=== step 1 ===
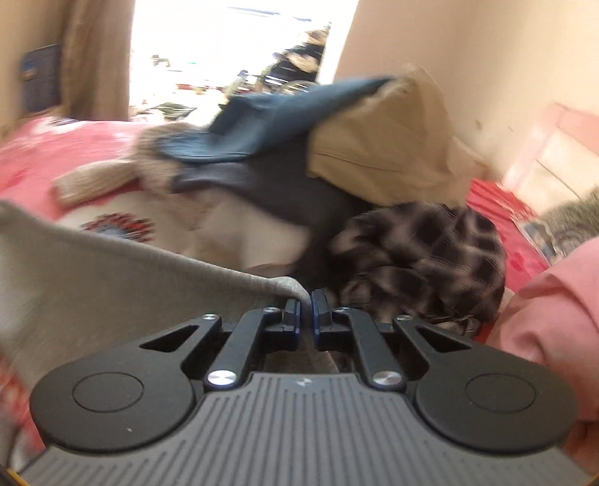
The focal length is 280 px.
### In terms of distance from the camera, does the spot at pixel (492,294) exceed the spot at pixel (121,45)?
no

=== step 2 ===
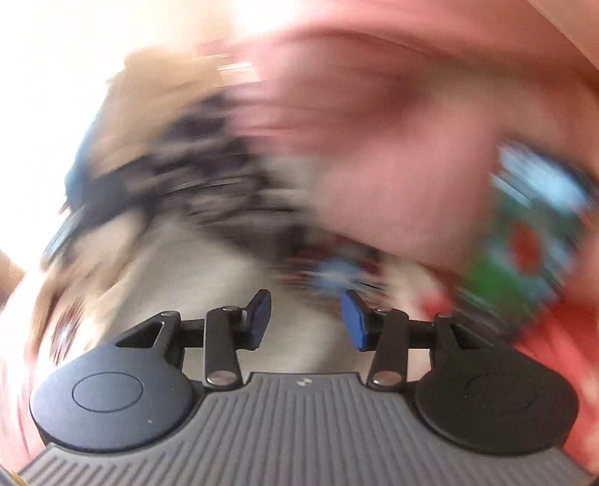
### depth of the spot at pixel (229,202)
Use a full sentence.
From the viewpoint of this photo, the spot at pixel (229,202) is 11.6 inches away.

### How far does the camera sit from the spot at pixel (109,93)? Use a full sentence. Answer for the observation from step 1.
The distance from the camera to the spot at pixel (109,93) is 44.3 inches.

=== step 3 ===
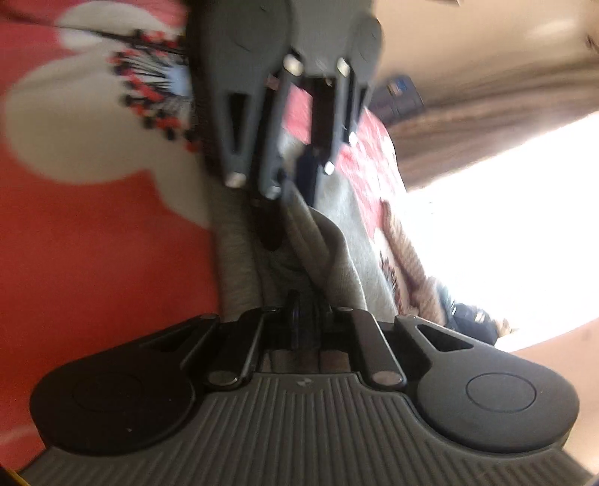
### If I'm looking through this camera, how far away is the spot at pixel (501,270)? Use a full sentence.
In this image, the depth of the spot at pixel (501,270) is roughly 88.7 inches.

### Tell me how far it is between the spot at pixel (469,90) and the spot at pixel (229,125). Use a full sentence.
Measured in 3D, the distance from the spot at pixel (469,90) to the spot at pixel (229,125) is 83.3 inches.

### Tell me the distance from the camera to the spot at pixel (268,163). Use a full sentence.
The range from the camera to the spot at pixel (268,163) is 5.7 inches.

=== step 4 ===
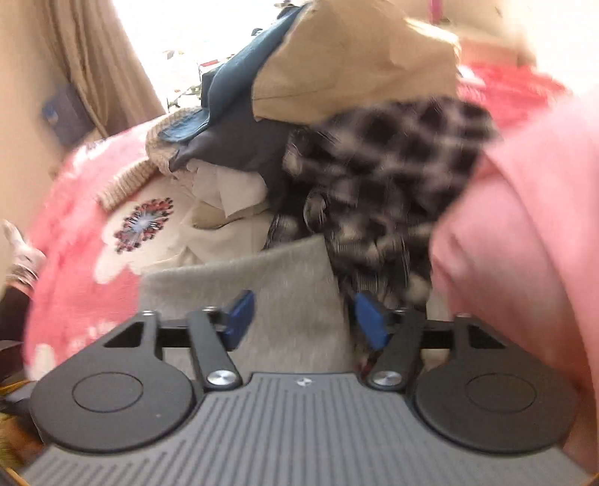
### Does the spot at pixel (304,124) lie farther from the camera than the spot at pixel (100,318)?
no

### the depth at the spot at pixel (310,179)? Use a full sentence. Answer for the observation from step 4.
The range from the camera to the spot at pixel (310,179) is 11.5 inches.

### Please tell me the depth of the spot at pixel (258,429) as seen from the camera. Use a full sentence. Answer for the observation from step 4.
From the lens, the spot at pixel (258,429) is about 1.6 inches away.

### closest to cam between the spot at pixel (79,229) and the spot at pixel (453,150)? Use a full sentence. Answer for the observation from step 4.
Between the spot at pixel (79,229) and the spot at pixel (453,150), the one more in the foreground is the spot at pixel (453,150).

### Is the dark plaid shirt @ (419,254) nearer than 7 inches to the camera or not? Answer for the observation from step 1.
no

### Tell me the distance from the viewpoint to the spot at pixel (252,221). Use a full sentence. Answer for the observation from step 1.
The spot at pixel (252,221) is at a depth of 9.8 inches.

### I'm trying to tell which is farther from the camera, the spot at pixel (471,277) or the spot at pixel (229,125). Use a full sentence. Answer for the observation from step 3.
From the camera's viewpoint, the farther of the spot at pixel (471,277) and the spot at pixel (229,125) is the spot at pixel (471,277).

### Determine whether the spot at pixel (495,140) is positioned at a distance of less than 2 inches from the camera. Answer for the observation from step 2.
no

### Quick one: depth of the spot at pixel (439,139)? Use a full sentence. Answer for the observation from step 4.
The depth at the spot at pixel (439,139) is 10.5 inches.

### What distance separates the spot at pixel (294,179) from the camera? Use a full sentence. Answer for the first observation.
The spot at pixel (294,179) appears at a camera distance of 10.5 inches.

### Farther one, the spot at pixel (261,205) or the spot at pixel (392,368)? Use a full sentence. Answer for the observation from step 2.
In terms of distance to the camera, between the spot at pixel (261,205) and the spot at pixel (392,368) the larger belongs to the spot at pixel (261,205).

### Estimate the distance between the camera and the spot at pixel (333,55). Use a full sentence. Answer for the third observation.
The z-distance from the camera to the spot at pixel (333,55) is 5.6 inches.

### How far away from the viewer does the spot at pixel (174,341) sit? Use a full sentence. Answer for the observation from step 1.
Relative to the camera, the spot at pixel (174,341) sits at a depth of 2.9 inches.

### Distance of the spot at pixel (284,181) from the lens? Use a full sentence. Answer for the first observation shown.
The distance from the camera to the spot at pixel (284,181) is 10.3 inches.

